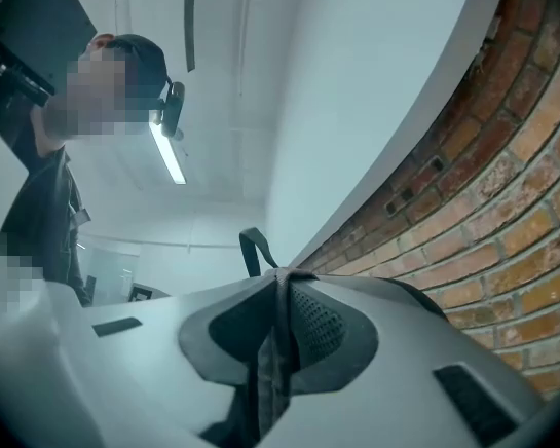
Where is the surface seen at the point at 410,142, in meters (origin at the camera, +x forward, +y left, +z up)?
(0.262, -0.302, 0.180)

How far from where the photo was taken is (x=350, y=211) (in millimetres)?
534

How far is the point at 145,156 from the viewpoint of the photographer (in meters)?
2.140

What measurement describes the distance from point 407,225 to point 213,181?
2.962m

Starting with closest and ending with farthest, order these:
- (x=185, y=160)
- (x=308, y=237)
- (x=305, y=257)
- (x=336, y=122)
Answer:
(x=336, y=122)
(x=308, y=237)
(x=305, y=257)
(x=185, y=160)

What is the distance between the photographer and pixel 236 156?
224.0cm

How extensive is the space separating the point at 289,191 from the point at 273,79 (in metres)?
1.318

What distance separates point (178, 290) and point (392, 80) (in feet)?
10.378

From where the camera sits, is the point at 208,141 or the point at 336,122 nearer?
the point at 336,122

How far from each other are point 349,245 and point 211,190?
2947 millimetres

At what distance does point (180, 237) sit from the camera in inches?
104.77

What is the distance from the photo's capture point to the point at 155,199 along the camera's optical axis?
2847 millimetres

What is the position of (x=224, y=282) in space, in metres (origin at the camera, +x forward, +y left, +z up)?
(2.498, 0.918, -0.978)

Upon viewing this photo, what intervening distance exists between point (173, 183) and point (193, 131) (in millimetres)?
1489

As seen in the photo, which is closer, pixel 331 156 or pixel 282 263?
pixel 331 156

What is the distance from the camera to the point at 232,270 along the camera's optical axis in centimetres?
261.0

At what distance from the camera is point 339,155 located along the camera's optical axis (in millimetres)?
465

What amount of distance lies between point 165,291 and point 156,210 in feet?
5.363

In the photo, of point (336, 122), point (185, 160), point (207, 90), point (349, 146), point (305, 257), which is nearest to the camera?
point (349, 146)

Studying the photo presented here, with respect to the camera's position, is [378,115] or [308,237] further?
[308,237]

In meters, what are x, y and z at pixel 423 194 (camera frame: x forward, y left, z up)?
(0.305, -0.366, 0.064)

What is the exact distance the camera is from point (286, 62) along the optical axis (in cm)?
107.8

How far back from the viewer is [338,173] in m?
0.483
